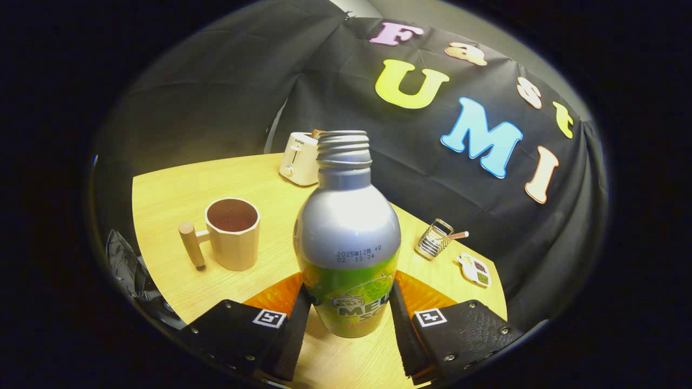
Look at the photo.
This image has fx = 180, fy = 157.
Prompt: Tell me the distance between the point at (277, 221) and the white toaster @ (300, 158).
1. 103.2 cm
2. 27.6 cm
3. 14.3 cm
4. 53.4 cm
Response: 2

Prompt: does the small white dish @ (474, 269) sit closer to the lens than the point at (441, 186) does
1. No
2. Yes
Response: 2

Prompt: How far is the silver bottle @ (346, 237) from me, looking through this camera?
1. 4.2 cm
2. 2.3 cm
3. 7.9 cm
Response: 3

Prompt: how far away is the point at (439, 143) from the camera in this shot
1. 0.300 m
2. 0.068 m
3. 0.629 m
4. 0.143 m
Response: 3

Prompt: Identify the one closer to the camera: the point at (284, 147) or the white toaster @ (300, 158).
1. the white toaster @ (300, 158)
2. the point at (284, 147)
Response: 1

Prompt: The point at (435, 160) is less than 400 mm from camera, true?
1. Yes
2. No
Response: 2

